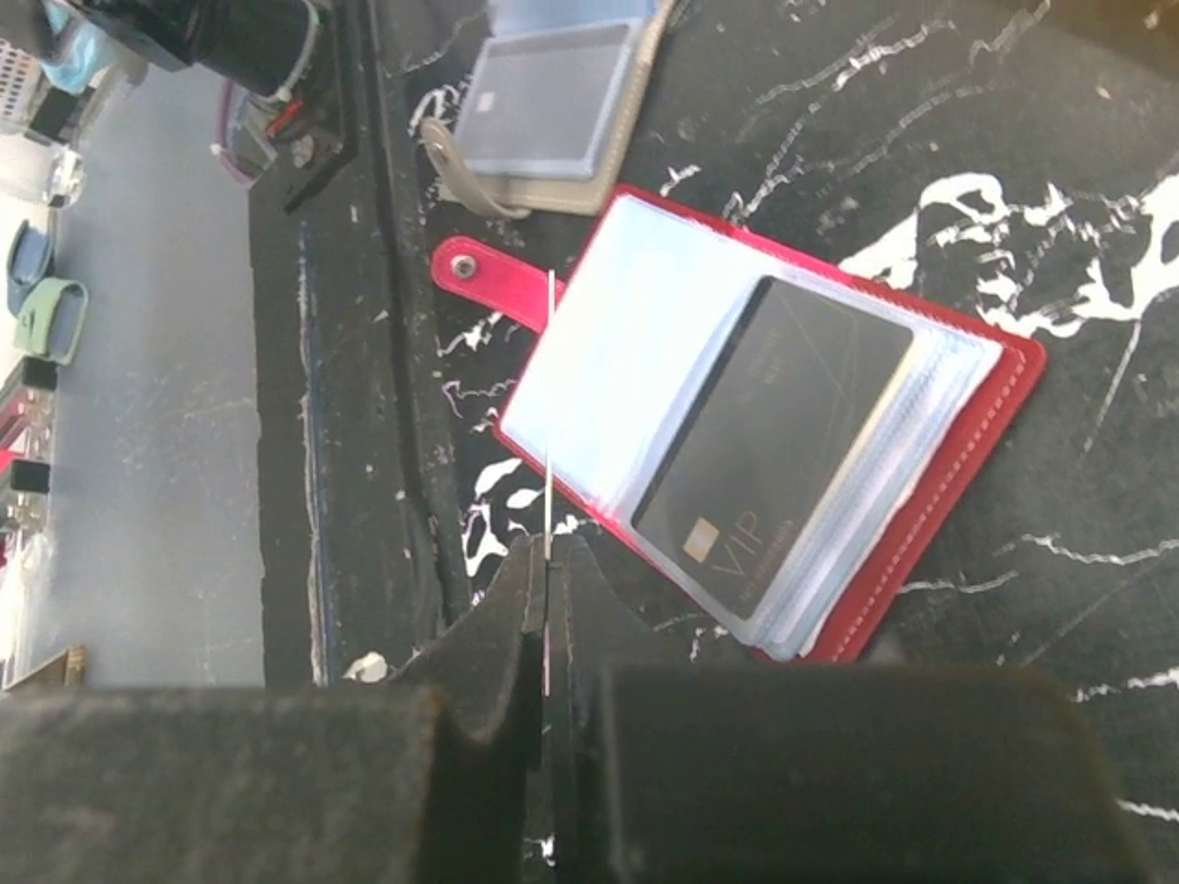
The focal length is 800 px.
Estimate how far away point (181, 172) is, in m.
0.63
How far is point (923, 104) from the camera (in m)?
0.22
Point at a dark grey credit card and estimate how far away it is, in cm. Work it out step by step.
Position in the image: (805, 367)
Endpoints: (693, 577), (841, 305)
Size in the image = sqrt((841 - 693)**2 + (577 - 305)**2) = 310 px
Physical size ~ 8.4 cm
Distance from the camera = focal length * physical size / size in the image = 800 * 8.4 / 310 = 21.7 cm
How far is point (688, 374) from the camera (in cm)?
24.4
